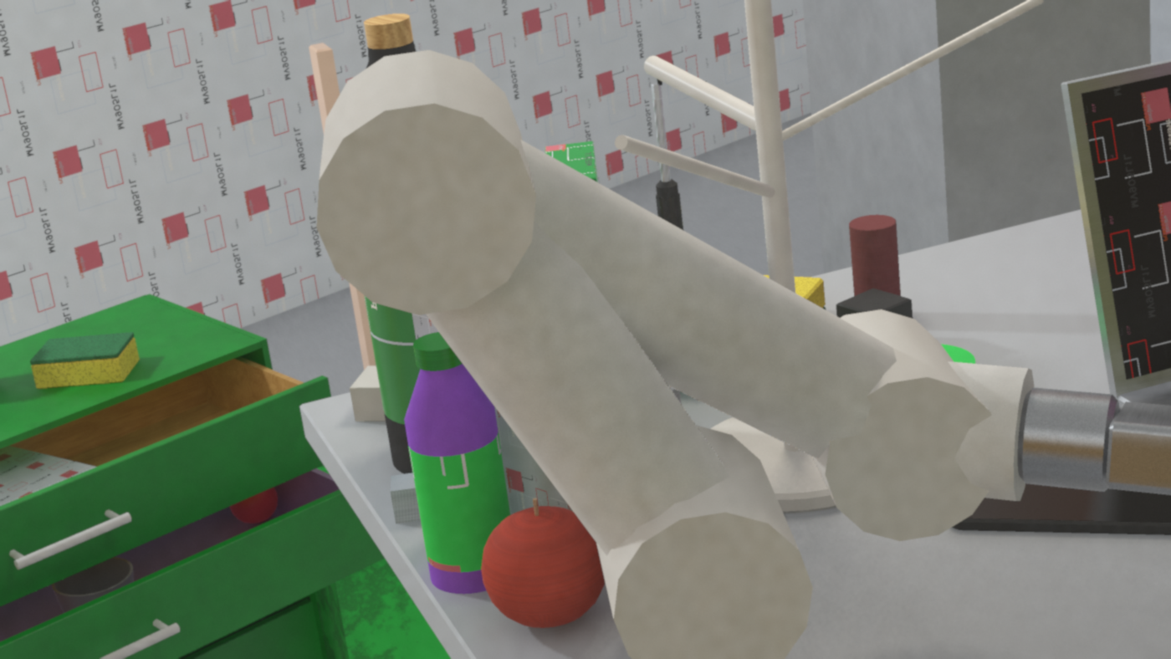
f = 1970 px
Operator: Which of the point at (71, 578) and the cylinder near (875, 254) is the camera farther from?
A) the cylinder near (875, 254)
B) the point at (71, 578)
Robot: B)
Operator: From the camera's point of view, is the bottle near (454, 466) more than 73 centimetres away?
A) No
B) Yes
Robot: B)
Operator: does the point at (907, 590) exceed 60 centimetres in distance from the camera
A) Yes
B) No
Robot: A)
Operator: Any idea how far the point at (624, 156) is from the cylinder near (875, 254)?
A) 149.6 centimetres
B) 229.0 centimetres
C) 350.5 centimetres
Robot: C)
